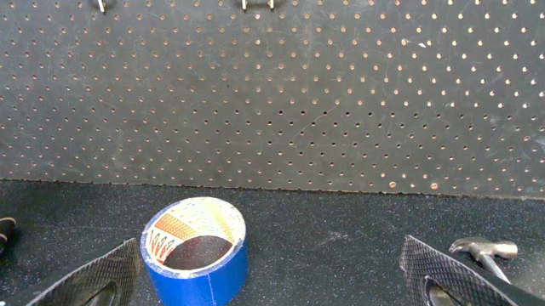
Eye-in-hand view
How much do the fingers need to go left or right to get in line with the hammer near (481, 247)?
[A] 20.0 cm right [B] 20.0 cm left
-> [A] 20.0 cm right
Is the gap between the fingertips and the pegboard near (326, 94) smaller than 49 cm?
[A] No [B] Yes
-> [B] Yes
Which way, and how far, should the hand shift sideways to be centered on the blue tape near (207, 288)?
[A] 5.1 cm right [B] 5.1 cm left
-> [B] 5.1 cm left
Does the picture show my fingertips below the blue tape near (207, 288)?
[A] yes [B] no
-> [B] no
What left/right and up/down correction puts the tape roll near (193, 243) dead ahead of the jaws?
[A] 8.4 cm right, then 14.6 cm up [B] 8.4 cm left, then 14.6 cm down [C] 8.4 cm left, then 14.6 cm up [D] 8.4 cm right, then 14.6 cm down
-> [B] 8.4 cm left, then 14.6 cm down
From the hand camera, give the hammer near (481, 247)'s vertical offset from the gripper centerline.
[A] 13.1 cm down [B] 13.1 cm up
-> [A] 13.1 cm down
